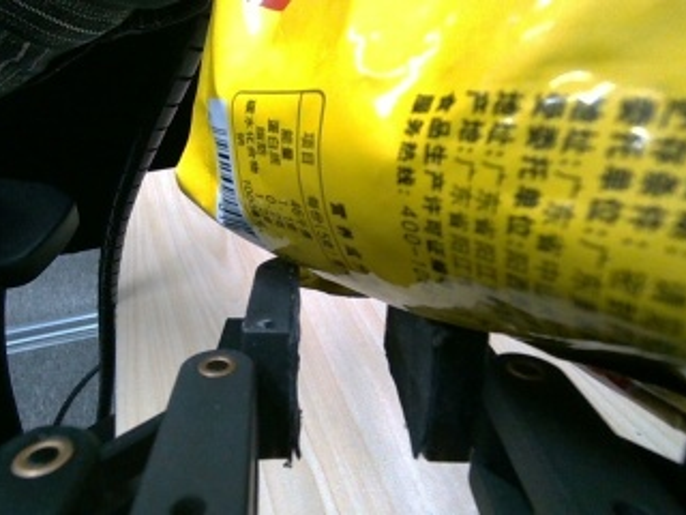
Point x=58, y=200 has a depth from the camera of 28.2 cm.
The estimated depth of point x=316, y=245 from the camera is 7.3 cm.
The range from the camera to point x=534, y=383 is 7.3 cm.
